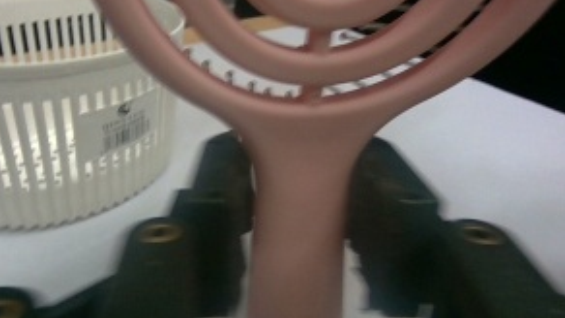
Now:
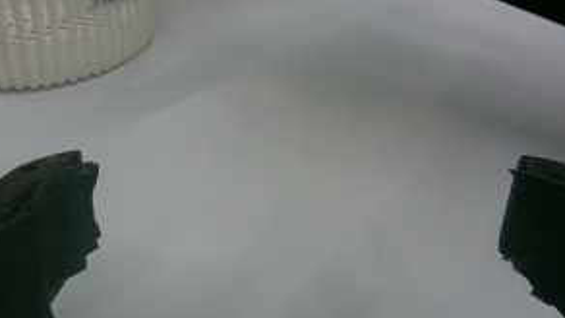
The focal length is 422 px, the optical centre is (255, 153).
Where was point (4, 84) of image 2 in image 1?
[14, 224]
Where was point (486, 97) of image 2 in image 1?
[524, 227]
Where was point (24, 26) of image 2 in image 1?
[35, 171]
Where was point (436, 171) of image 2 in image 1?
out of view
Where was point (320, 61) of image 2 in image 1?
hidden
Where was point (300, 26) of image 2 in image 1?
hidden
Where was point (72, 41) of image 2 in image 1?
[83, 182]
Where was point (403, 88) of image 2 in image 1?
hidden
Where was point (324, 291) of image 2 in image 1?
out of view
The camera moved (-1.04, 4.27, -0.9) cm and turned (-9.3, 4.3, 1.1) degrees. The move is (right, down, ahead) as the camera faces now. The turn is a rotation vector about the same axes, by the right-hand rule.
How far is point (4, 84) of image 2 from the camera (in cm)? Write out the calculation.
Match in image 1: (14, 224)
Lens distortion: small
Without the rotation = (14, 224) rotated by (9.3, -4.3, -1.1) degrees = (-25, 162)
Shift in y = 162 − 84 = 78 px
Pixels from centre = 162 − 153 = 9 px
Depth = (focal length × move down − pixels from centre × move ahead) ÷ shift = (422 × 4.27 − 9 × (-0.9)) ÷ 78 = (1801.94 − (-8.1)) ÷ 78 = 1810.04 ÷ 78 = 23.2 cm
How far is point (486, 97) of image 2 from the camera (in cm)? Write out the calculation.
Match in image 1: (524, 227)
Lens distortion: small
Without the rotation = (524, 227) rotated by (9.3, -4.3, -1.1) degrees = (479, 152)
Shift in y = 152 − 97 = 55 px
Pixels from centre = 152 − 153 = -1 px
Depth = (focal length × move down − pixels from centre × move ahead) ÷ shift = (422 × 4.27 − (-1) × (-0.9)) ÷ 55 = (1801.94 − 0.9) ÷ 55 = 1801.04 ÷ 55 = 32.7 cm
